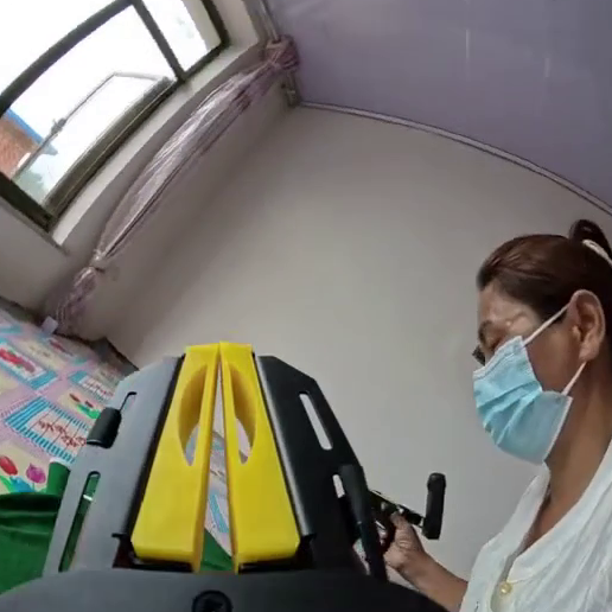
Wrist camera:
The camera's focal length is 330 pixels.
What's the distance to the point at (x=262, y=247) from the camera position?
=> About 2.2 m.
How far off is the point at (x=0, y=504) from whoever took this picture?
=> About 0.3 m.
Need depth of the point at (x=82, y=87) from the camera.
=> About 1.6 m.
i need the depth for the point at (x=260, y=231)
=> About 2.3 m.
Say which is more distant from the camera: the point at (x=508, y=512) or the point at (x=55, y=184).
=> The point at (x=55, y=184).
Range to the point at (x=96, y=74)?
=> About 1.6 m.
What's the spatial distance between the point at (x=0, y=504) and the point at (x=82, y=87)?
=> About 2.3 m.
